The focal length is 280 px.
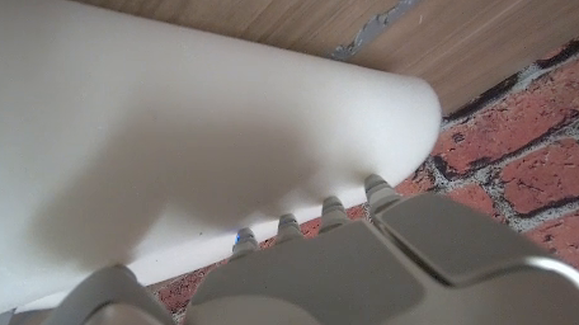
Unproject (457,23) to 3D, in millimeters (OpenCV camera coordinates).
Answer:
(124, -97, 245)

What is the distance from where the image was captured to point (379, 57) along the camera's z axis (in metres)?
0.23

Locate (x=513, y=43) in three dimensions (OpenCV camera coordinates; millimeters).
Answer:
(215, -106, 326)

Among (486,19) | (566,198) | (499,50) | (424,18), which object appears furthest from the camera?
(566,198)

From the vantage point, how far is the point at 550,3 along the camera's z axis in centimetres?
28.8

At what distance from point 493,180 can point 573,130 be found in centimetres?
8.8

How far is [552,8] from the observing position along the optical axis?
0.30 meters

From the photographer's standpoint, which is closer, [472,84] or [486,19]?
[486,19]

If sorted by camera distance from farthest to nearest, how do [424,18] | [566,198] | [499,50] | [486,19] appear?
[566,198] → [499,50] → [486,19] → [424,18]

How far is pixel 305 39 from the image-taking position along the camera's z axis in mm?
177

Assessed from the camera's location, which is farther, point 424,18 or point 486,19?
point 486,19

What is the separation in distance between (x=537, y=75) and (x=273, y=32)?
388 millimetres

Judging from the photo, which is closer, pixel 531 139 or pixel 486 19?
pixel 486 19

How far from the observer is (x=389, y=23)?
20.4cm

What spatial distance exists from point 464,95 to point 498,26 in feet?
0.41

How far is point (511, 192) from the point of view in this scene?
38.9 centimetres

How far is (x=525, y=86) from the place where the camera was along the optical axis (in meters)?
0.41

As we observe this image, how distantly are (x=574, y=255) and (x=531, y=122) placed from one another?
0.14 m

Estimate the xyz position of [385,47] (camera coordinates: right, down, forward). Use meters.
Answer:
(0.067, -0.076, 0.224)

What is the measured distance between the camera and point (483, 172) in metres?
0.40

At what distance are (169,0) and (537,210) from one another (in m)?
0.44

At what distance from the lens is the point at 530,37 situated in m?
0.33
